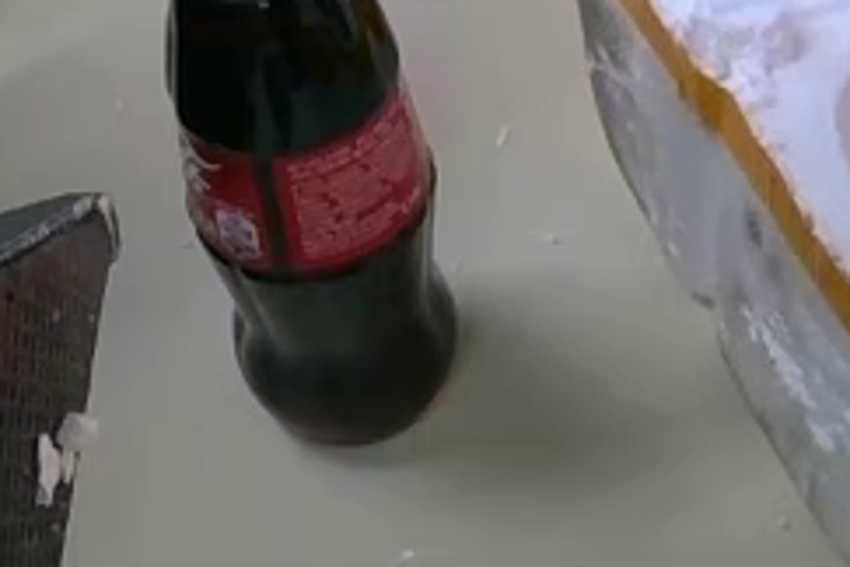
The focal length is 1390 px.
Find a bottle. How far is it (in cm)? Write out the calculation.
Pixel: (309, 162)
Edge pixels: (178, 128), (395, 61)
Size in pixels = sqrt((395 - 178)^2 + (128 - 61)^2) = 227 px
Actual size: about 4.6 cm
Depth = focal length * actual size / size in pixels = 1390 * 4.6 / 227 = 28.2 cm
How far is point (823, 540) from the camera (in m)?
0.306
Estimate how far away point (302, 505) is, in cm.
33.2
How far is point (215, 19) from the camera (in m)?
0.261
